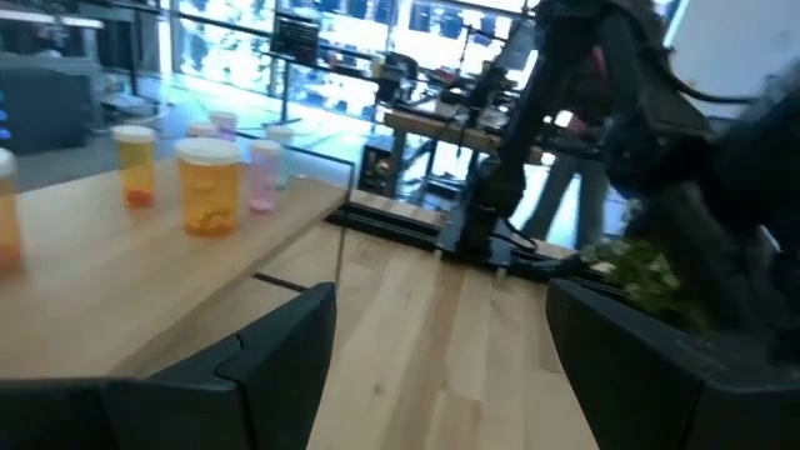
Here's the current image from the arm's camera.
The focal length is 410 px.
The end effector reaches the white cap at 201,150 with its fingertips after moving 15.5 cm left, 1.0 cm up and 19.2 cm forward.
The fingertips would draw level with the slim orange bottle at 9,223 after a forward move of 11.0 cm.
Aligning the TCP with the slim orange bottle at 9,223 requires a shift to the left.
